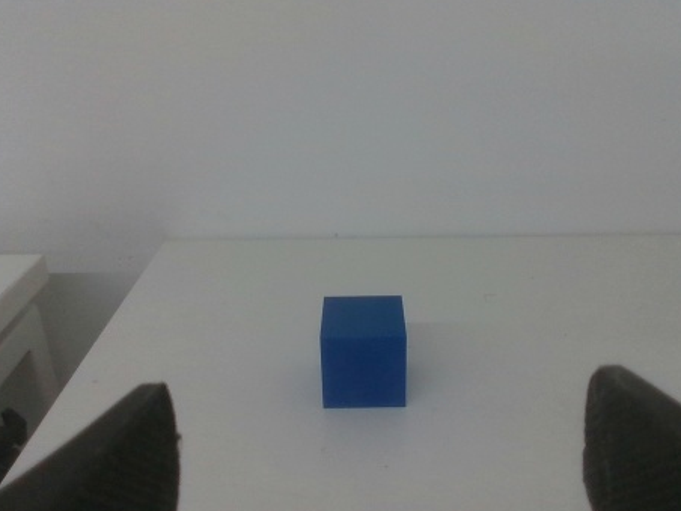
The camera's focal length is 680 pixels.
**Say how far the surface at (104, 163) is from the surface at (195, 109). (in metres) Answer in a sentence.**
The distance separating the surface at (104, 163) and the surface at (195, 109) is roughly 0.102 m.

**How far is the surface at (14, 350) located from the surface at (577, 484)? (in metres) Answer in a sentence.**
The segment joining the surface at (14, 350) and the surface at (577, 484) has a length of 0.475 m.

**At what distance from the camera does the surface at (338, 74) appear? (in metres) Answer in a sentence.**
The surface at (338, 74) has a depth from the camera of 0.589 m.

**Which lies at the greater depth: the surface at (577, 484) or the surface at (14, 350)? Answer in a sentence.**
Measured from the camera, the farther of the surface at (577, 484) and the surface at (14, 350) is the surface at (14, 350).

**How far off is the surface at (104, 163) from whoever took this picture? (in metres) Tell me briefly.**
The depth of the surface at (104, 163) is 0.636 m.

**Is the camera closer to the surface at (195, 109) than to the surface at (491, 498)?**
No

**Checking: how far is the surface at (607, 15) from my camera right now? (in metres) Answer in a sentence.**
From where the picture was taken, the surface at (607, 15) is about 0.557 m away.

